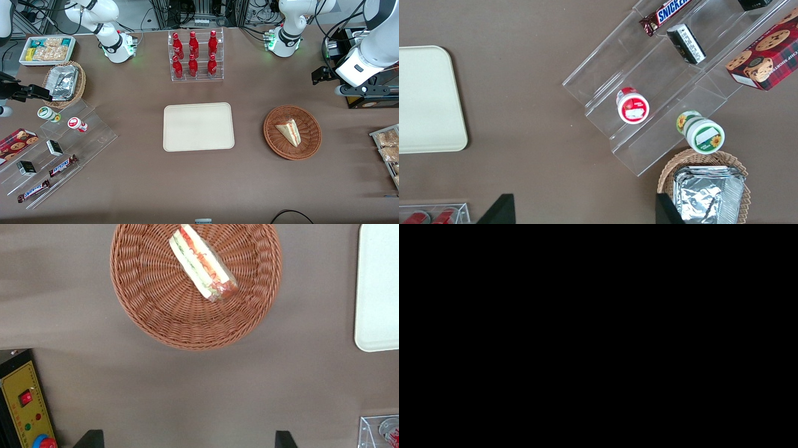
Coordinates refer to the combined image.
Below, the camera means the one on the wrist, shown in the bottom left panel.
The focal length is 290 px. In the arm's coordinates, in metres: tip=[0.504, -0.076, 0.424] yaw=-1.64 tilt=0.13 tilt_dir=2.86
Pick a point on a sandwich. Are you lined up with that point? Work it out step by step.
Sandwich: at (202, 260)
Where the gripper would land: (211, 306)
Error right in the picture ~ -0.012 m
Error up in the picture ~ 0.087 m
Picture right, in the arm's axes = (cos(yaw), sin(yaw)) = (cos(-1.64), sin(-1.64)) = (-0.069, -0.998)
Picture up, in the arm's axes = (-sin(yaw), cos(yaw)) = (0.998, -0.069)
Move = error right * picture right + error up * picture up = -0.012 * (-0.069, -0.998) + 0.087 * (0.998, -0.069) = (0.088, 0.006) m
New position = tip + move = (0.504, -0.076) + (0.088, 0.006) = (0.592, -0.070) m
Distance to move = sqrt(0.088**2 + 0.006**2) = 0.088 m
Lined up (within 0.02 m)? 0.088 >= 0.02, so no
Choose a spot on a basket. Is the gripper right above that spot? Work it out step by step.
Basket: at (133, 293)
Where the gripper would land: (211, 306)
Error right in the picture ~ -0.143 m
Error up in the picture ~ 0.028 m
Picture right, in the arm's axes = (cos(yaw), sin(yaw)) = (cos(-1.64), sin(-1.64)) = (-0.069, -0.998)
Picture up, in the arm's axes = (-sin(yaw), cos(yaw)) = (0.998, -0.069)
Move = error right * picture right + error up * picture up = -0.143 * (-0.069, -0.998) + 0.028 * (0.998, -0.069) = (0.038, 0.141) m
New position = tip + move = (0.504, -0.076) + (0.038, 0.141) = (0.542, 0.065) m
Distance to move = sqrt(0.038**2 + 0.141**2) = 0.146 m
Lined up (within 0.02 m)? 0.146 >= 0.02, so no
